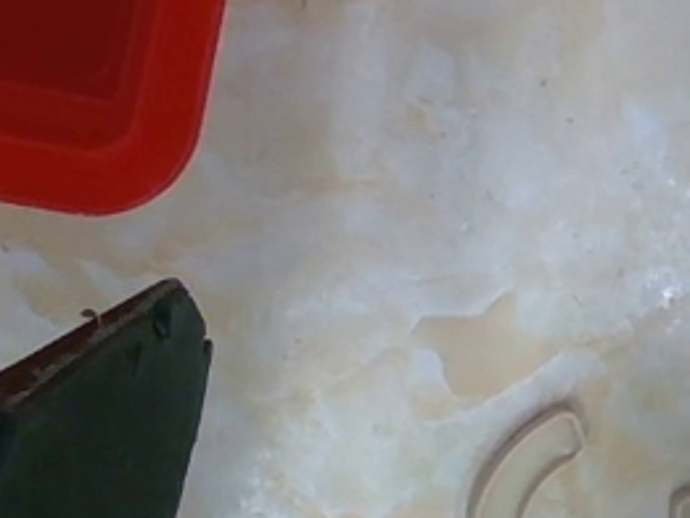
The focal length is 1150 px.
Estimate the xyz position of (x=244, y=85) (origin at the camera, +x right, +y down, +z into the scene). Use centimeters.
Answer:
(-2.6, -4.7, 31.1)

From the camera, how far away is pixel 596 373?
0.334 metres

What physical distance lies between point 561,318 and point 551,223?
28 mm

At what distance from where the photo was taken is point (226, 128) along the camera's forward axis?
1.023 feet

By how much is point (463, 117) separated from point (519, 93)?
17 millimetres

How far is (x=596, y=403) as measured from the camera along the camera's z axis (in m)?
0.335

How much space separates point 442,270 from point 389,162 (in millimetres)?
34

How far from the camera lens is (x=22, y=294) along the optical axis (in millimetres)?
313

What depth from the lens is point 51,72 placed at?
30.3cm

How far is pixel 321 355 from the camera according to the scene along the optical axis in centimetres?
32.5

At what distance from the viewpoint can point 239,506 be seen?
328 mm

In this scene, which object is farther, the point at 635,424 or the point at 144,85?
the point at 635,424

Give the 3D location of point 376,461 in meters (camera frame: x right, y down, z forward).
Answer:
(0.010, 0.057, 0.331)

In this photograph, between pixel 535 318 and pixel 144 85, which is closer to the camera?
pixel 144 85

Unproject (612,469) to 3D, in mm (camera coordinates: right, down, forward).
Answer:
(80, 63, 339)

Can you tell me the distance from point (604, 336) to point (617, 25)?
0.092 metres

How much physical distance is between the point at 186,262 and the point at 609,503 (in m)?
0.143

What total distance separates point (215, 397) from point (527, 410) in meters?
0.088

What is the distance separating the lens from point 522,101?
319mm

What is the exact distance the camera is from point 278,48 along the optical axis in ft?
1.017
